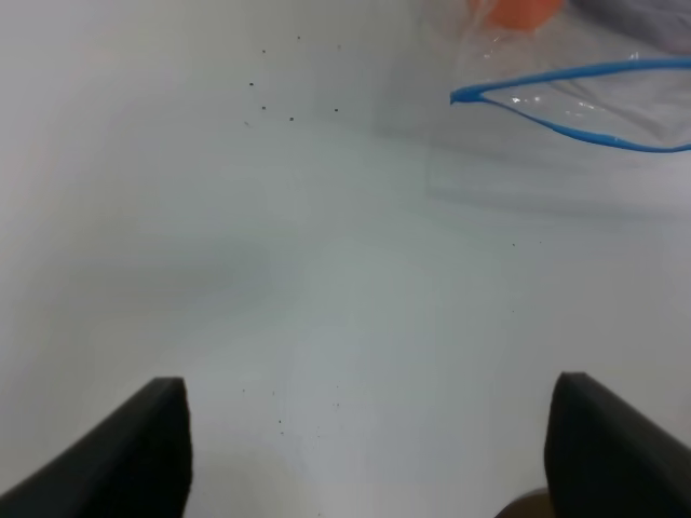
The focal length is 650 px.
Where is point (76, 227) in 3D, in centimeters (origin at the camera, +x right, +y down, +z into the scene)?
(-18.5, -2.4, 44.3)

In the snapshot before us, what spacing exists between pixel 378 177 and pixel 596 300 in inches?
6.90

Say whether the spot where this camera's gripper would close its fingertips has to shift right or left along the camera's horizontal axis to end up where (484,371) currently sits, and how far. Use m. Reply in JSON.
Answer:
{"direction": "right", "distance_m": 0.085}

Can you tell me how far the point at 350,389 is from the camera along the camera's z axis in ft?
1.398

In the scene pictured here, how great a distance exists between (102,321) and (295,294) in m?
0.126

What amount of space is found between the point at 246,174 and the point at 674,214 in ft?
1.025

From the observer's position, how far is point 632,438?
9.5 cm

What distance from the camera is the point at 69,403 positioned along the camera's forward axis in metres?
0.413

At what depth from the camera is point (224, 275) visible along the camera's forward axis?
1.451ft

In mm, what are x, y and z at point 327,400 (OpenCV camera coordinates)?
(-15, 89, 422)

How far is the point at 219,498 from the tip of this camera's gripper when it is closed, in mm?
305

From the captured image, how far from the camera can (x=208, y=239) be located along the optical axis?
448mm

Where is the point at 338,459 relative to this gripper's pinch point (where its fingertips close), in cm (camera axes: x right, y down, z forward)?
(-1.2, 9.2, 28.4)

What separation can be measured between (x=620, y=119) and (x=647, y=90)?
0.035 meters

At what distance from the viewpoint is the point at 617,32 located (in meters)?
0.523

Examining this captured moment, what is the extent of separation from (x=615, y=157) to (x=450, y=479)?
268 mm

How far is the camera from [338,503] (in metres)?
0.395

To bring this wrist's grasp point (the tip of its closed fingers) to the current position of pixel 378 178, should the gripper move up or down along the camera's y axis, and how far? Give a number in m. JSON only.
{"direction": "up", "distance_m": 0.091}

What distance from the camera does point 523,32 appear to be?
517 mm

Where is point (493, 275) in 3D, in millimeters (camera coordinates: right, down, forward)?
(100, 9, 459)

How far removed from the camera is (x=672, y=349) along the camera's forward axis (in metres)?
0.447

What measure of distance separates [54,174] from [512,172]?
0.323 meters
